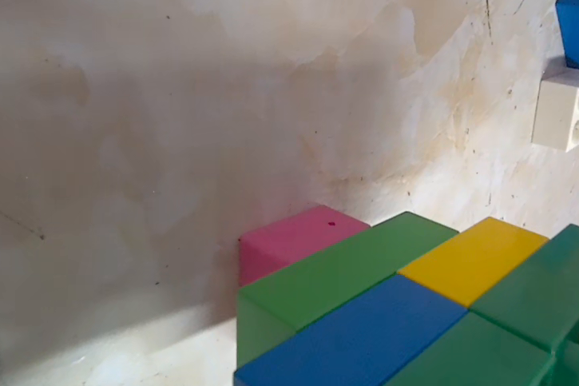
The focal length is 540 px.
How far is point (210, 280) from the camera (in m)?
0.132
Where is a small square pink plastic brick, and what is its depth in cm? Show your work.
Location: (291, 240)
Edges: (239, 262), (344, 213)
Size in the image = √((344 - 239)² + (262 - 213)²) = 116 px
True size ≈ 3.2 cm
Depth = focal length · true size / size in the image = 540 · 3.2 / 116 = 14.9 cm
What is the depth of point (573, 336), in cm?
10.8
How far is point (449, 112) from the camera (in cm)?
20.5
